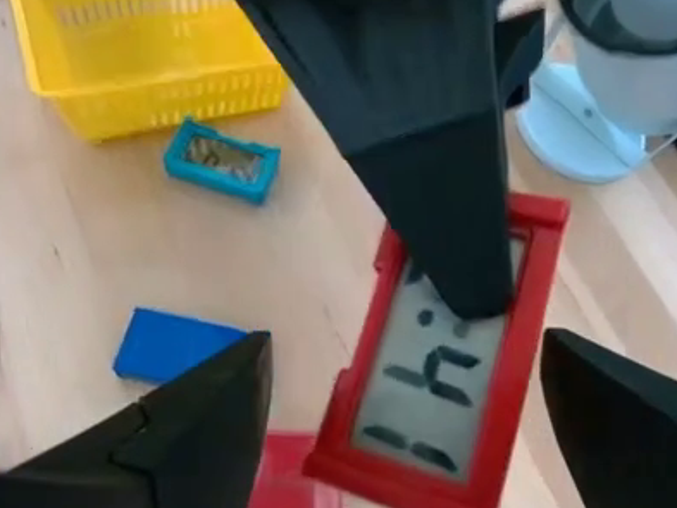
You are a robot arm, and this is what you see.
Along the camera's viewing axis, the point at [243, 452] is 9 cm out.
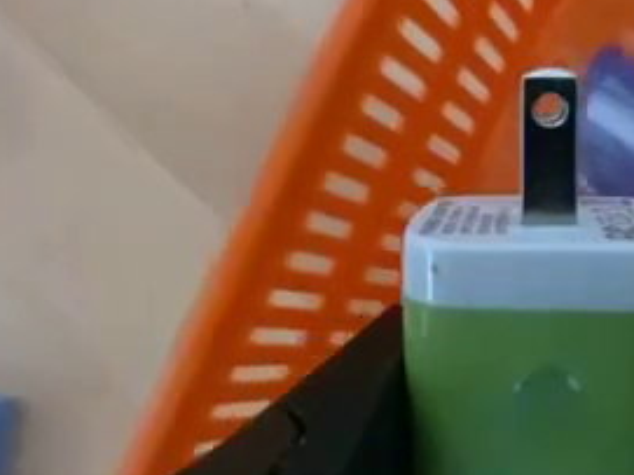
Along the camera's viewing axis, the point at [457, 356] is 8 cm out.
